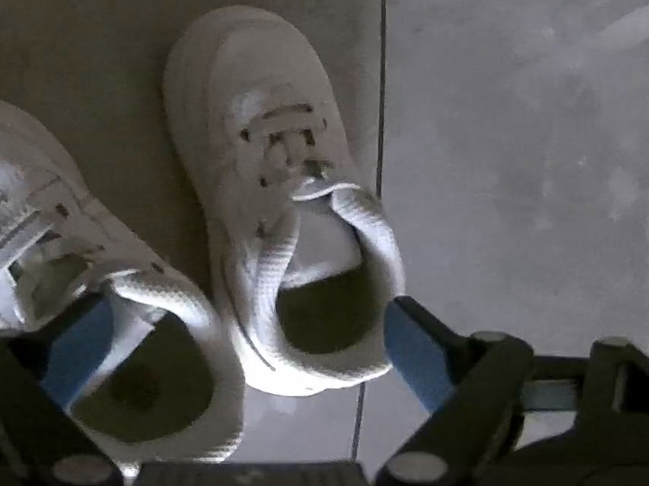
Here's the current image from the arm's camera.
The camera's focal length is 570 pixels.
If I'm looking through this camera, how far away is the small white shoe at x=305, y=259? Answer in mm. Roughly 174 millimetres
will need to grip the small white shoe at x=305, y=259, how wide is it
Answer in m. Roughly 0.052 metres
